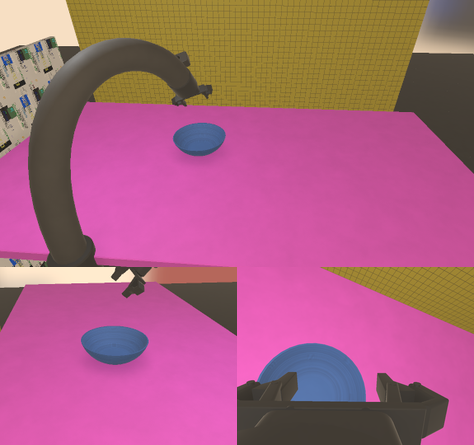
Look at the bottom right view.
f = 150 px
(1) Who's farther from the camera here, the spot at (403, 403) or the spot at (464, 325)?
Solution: the spot at (464, 325)
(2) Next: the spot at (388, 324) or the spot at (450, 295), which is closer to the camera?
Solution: the spot at (388, 324)
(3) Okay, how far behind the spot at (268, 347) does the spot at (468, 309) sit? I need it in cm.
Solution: 40.4 centimetres
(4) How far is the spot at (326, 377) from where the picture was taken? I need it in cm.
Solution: 30.1 centimetres
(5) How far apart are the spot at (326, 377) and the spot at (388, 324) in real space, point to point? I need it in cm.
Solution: 22.9 centimetres
